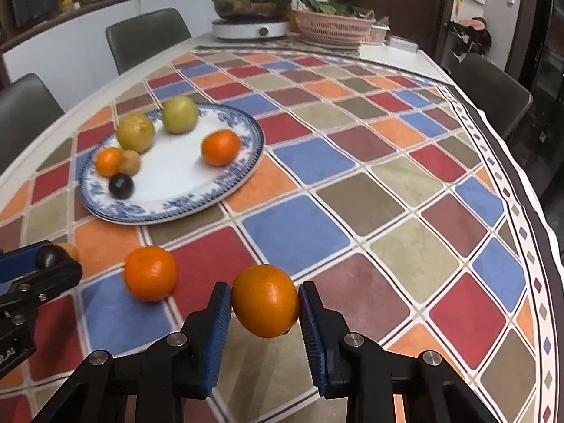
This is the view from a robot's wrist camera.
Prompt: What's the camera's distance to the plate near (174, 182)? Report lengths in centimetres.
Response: Approx. 25.3 centimetres.

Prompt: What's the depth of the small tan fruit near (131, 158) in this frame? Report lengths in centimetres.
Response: Approx. 25.0 centimetres.

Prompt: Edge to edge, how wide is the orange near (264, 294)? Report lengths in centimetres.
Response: Approx. 2.7 centimetres.

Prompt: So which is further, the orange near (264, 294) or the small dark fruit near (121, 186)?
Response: The small dark fruit.

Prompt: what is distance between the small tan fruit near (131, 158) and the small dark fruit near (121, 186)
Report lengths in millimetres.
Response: Approx. 39 millimetres.

